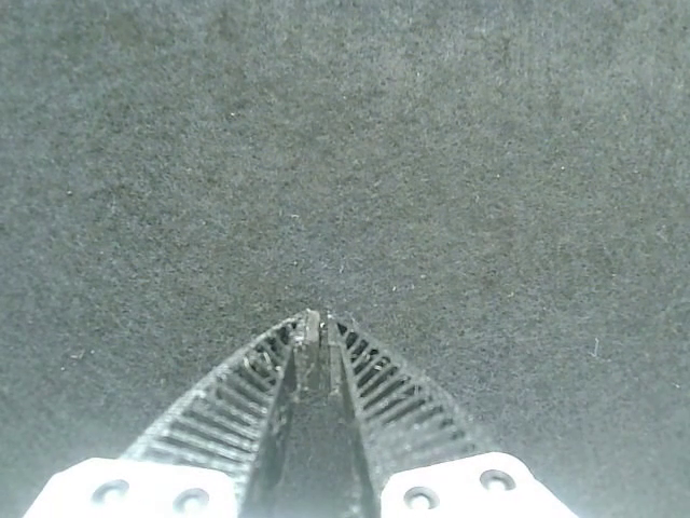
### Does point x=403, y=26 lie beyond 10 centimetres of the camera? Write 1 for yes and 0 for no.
1

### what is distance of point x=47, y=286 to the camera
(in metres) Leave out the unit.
0.149

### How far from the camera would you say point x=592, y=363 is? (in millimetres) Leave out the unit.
144

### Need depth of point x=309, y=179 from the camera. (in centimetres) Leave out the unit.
14.8

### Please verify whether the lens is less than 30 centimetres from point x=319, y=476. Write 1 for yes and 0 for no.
1

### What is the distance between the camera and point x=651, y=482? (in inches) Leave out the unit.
5.6

